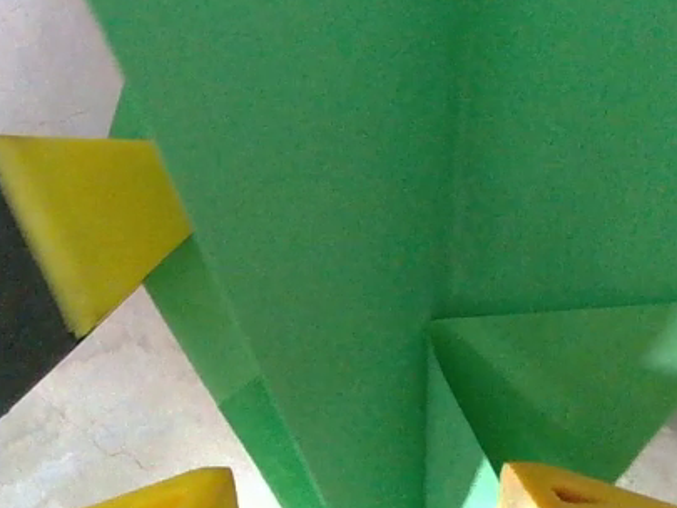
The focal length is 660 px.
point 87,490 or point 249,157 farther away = Point 87,490
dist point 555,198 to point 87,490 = 22.3 cm
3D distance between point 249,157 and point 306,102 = 1.1 cm
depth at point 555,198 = 10.1 cm
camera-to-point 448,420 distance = 11.8 cm
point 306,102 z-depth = 9.3 cm
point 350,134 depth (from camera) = 9.7 cm
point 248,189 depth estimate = 9.1 cm
